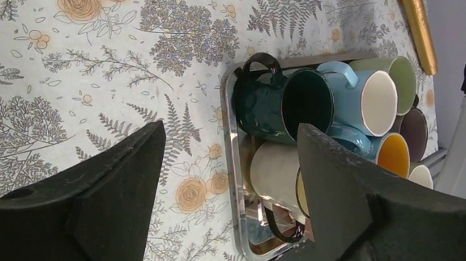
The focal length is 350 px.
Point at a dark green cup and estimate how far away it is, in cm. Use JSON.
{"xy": [281, 101], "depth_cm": 36.9}
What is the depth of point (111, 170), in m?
0.09
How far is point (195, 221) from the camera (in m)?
0.40
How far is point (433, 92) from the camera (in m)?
0.77
